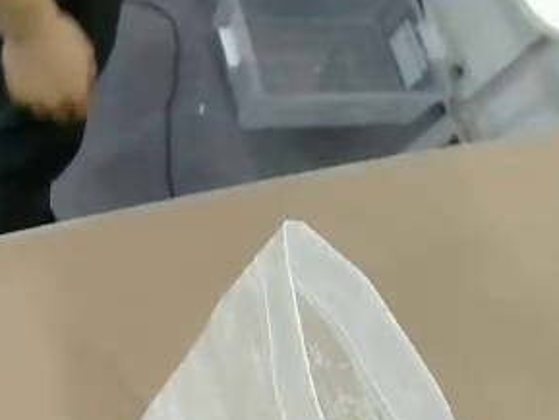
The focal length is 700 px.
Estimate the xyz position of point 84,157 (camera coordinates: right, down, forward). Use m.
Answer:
(-0.384, -0.108, 1.341)

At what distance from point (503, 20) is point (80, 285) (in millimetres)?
1287

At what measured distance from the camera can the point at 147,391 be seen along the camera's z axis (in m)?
0.412

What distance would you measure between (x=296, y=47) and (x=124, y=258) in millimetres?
1283

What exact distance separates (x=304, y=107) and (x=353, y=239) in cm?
101.8

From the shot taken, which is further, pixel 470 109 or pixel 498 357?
pixel 470 109

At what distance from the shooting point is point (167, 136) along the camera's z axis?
1426mm

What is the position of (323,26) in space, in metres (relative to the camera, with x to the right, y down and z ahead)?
(0.104, -0.461, 1.706)

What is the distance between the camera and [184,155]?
141.8cm

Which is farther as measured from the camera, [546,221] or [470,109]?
[470,109]

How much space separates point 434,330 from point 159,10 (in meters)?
1.228

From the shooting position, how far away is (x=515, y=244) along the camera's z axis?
1.820 feet

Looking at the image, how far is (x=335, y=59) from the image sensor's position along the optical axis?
1688mm

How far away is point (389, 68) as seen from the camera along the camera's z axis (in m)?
1.708

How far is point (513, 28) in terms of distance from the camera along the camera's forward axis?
1440mm

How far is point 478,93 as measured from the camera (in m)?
1.540

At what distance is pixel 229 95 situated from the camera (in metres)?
1.513

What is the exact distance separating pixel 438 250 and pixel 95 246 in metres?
0.254

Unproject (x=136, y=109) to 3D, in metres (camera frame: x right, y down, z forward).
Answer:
(-0.297, -0.211, 1.423)

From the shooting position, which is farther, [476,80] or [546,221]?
[476,80]

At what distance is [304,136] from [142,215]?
111.8 centimetres
